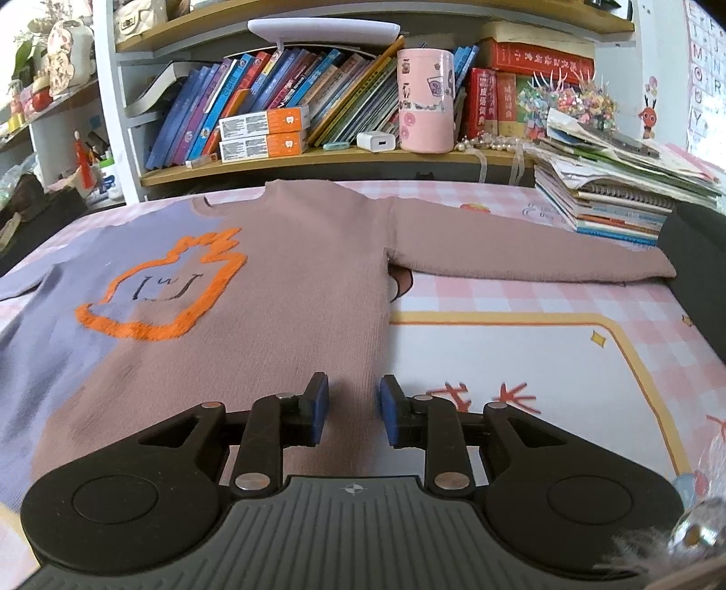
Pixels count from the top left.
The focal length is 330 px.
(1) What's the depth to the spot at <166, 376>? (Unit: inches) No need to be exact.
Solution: The spot at <166, 376> sits about 6 in away.
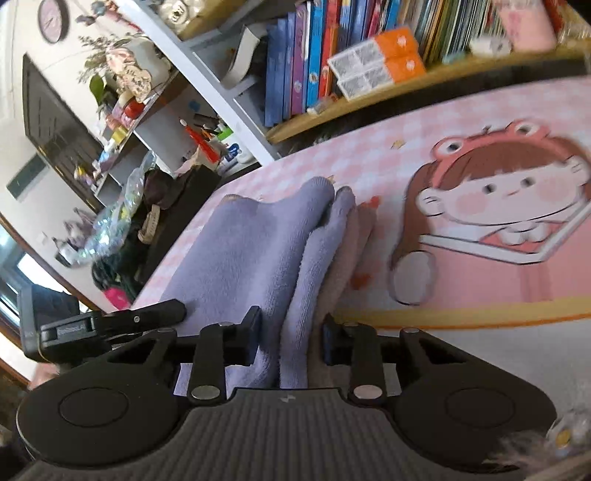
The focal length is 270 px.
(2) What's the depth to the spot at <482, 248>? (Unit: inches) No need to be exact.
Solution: The spot at <482, 248> sits about 6 in away.
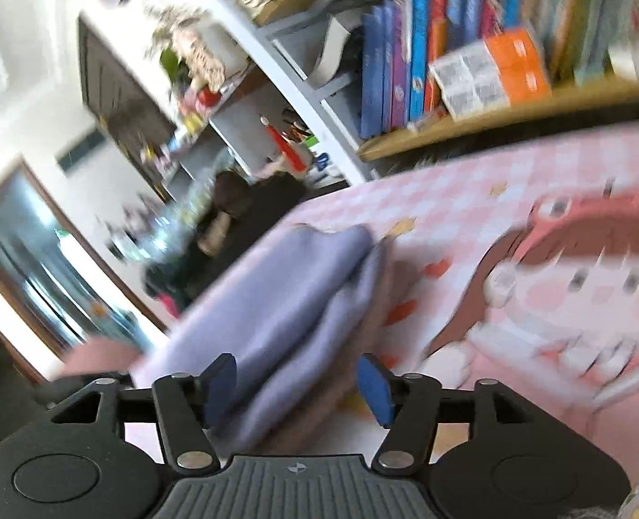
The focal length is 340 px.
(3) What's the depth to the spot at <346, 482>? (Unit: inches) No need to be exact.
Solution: The spot at <346, 482> sits about 2 in away.
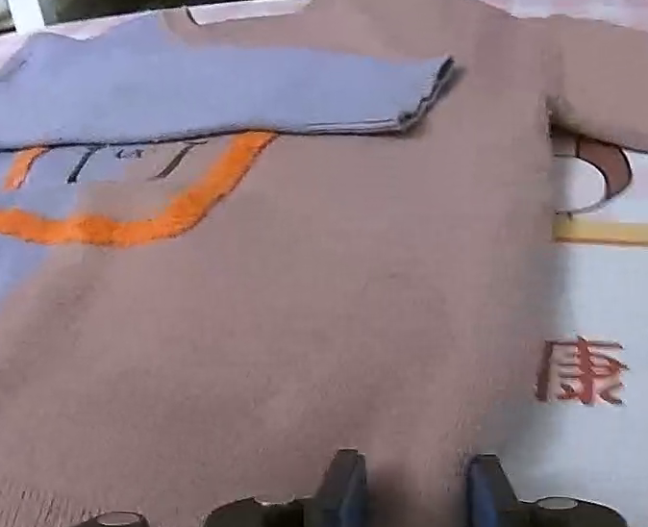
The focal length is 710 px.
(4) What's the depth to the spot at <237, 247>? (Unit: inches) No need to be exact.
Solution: The spot at <237, 247> sits about 10 in away.
